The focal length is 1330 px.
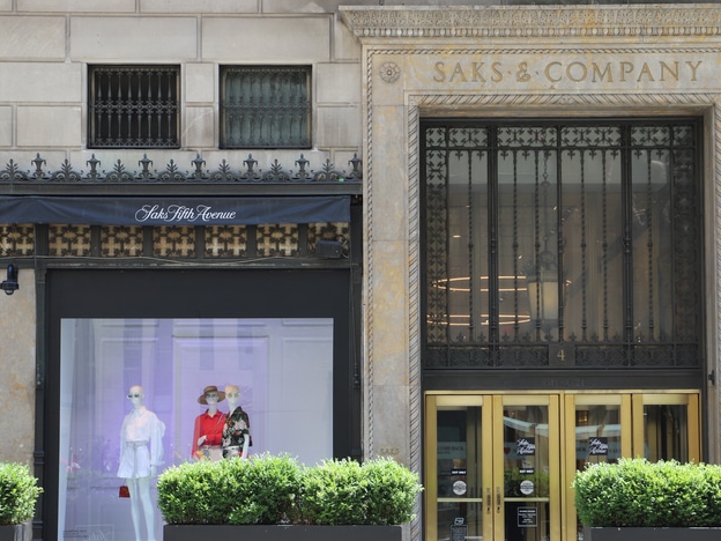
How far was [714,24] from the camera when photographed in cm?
1637

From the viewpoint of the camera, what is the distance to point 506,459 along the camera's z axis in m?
16.6

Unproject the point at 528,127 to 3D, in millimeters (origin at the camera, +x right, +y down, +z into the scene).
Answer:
(2144, -1818, 16998)

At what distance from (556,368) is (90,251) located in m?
5.97

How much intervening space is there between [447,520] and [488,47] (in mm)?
5880

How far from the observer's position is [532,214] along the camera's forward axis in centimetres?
1690

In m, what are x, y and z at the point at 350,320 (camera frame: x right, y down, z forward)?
(-0.12, 0.62, 16.42)

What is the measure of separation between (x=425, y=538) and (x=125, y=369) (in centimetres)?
430

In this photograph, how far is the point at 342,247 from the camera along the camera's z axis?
54.1 ft

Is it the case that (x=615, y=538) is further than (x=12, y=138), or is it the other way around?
(x=12, y=138)

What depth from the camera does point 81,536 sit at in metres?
16.4

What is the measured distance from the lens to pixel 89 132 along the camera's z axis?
1673cm

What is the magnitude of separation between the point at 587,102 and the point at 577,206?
136 cm

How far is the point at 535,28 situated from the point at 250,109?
3686 millimetres

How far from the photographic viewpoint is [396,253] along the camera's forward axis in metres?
16.3

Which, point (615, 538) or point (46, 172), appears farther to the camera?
point (46, 172)

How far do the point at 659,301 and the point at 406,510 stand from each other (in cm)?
621

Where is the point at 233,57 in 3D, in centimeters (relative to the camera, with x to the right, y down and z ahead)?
(-158, -265, 1673)

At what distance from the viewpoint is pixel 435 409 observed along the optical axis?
54.4 feet

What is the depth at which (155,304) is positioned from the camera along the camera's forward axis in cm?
1660
